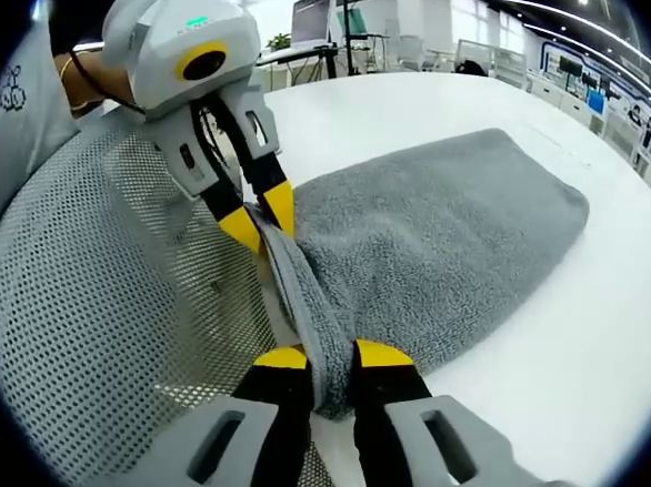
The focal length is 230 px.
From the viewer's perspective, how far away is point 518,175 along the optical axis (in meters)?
0.192

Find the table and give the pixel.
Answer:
(581, 368)

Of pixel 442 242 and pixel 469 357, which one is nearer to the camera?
pixel 469 357

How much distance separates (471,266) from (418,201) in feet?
0.237

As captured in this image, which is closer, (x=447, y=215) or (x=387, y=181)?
(x=447, y=215)

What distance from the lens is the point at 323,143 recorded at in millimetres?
294

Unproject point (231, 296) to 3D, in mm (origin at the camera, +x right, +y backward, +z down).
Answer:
(-73, -171, 42)

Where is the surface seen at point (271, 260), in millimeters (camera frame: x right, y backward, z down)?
(-30, -131, 9)

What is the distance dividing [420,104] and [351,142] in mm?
226

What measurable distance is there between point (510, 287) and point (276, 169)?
18.7 cm

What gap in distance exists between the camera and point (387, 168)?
0.210 metres

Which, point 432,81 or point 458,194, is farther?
point 432,81

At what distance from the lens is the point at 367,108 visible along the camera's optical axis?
1.235ft

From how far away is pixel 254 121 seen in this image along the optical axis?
140 millimetres

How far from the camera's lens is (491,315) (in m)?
0.121

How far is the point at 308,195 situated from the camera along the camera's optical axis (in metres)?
0.198

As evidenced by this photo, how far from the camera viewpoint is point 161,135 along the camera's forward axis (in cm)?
10.8

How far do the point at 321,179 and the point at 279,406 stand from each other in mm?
187

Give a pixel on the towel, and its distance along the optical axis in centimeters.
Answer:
(437, 224), 17.0 centimeters
